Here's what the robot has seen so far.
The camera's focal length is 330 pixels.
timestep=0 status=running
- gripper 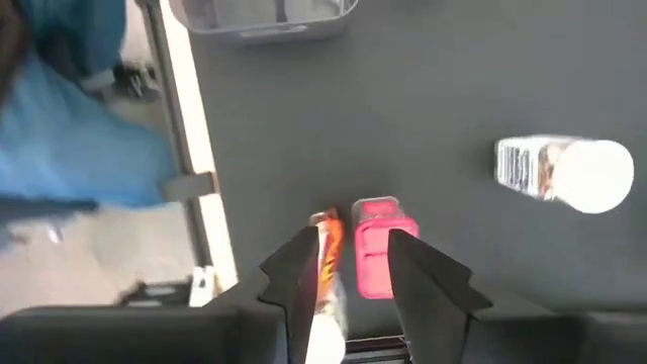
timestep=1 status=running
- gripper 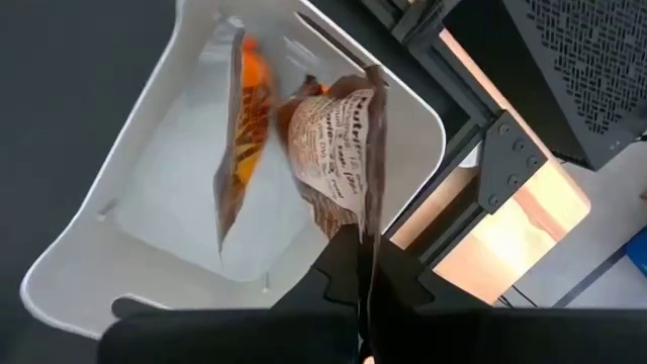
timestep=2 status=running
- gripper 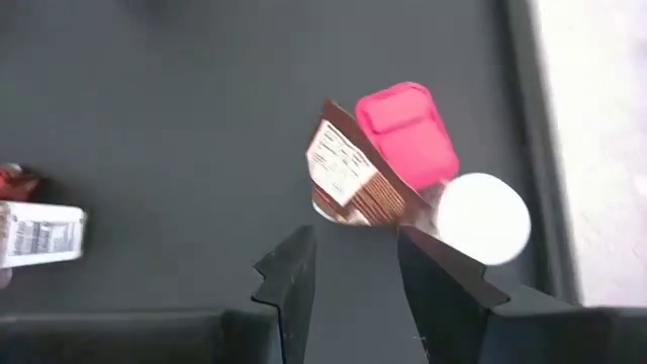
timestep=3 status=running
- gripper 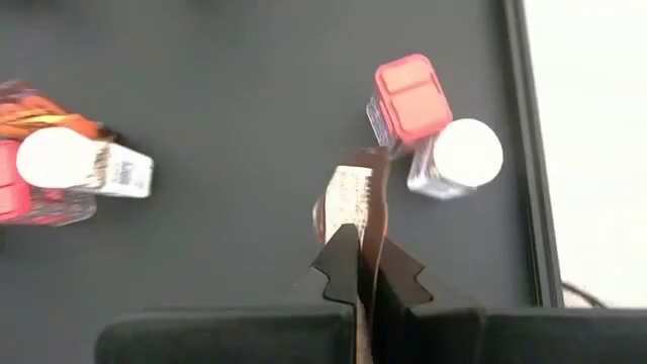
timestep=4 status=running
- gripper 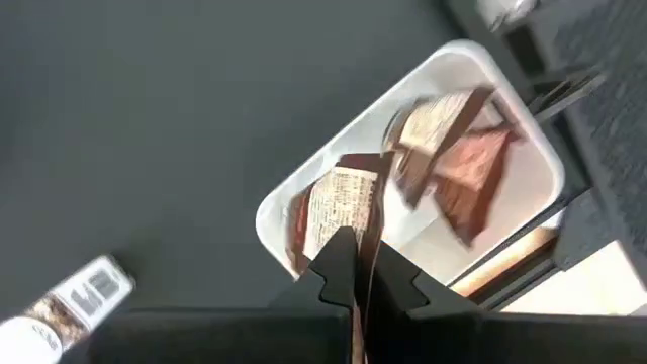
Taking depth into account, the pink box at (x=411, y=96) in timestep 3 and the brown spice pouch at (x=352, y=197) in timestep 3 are 18.4 centimetres apart.
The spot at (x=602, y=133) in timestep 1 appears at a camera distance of 61.9 centimetres.
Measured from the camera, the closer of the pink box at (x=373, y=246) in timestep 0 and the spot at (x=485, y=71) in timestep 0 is the pink box at (x=373, y=246) in timestep 0.
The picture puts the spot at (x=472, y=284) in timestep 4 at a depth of 33.3 centimetres.
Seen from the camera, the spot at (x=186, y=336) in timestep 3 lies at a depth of 3.6 centimetres.
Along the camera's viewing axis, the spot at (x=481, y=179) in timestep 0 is 32.8 centimetres out.
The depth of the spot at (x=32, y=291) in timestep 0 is 124.0 centimetres.
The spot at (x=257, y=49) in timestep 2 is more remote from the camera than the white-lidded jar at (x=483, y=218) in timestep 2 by 12.3 centimetres.
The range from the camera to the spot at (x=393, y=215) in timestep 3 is 33.4 centimetres.
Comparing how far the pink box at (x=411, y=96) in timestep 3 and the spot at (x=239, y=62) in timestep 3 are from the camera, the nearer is the pink box at (x=411, y=96) in timestep 3.
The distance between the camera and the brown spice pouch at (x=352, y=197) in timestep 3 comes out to 10.9 centimetres.
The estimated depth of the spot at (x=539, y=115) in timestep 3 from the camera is 34.4 centimetres.
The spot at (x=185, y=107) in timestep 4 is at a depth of 28.8 centimetres.
